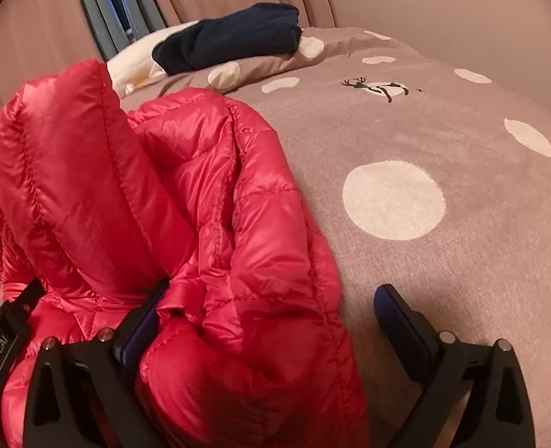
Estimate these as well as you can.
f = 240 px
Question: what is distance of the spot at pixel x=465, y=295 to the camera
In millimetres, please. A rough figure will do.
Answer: 83 millimeters

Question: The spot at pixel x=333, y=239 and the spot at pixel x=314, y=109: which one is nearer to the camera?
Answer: the spot at pixel x=333, y=239

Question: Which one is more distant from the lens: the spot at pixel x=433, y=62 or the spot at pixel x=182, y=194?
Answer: the spot at pixel x=433, y=62

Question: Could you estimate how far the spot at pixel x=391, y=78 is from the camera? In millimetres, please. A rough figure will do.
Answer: 248 millimeters

